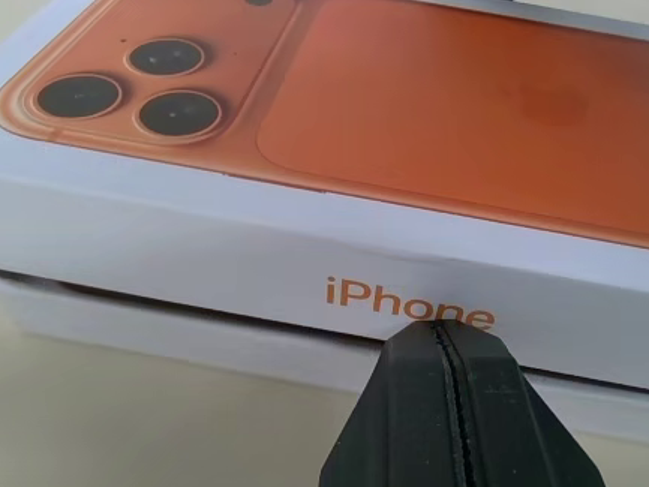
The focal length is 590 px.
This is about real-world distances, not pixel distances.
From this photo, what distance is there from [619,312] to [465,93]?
5.2 cm

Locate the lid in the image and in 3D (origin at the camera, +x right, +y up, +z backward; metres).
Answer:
[501,92], at (0.035, 0.030, -0.116)

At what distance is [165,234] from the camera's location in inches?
3.78

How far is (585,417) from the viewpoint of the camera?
0.356ft

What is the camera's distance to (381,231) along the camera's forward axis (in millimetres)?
88

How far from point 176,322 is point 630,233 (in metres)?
0.082

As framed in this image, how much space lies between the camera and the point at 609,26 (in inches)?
5.50

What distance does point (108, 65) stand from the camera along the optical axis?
119 mm

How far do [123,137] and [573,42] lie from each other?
99 millimetres

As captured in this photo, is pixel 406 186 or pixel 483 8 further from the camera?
pixel 483 8

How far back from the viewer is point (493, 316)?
9.2 centimetres

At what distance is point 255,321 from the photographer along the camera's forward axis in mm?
113

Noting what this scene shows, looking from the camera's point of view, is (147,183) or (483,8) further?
(483,8)

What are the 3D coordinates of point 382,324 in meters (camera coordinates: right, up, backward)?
(0.010, -0.014, -0.099)

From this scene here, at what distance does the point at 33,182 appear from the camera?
0.314 feet

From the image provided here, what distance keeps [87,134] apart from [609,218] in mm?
87

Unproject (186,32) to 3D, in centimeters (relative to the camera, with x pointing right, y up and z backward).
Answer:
(-2.8, 4.4, -12.8)
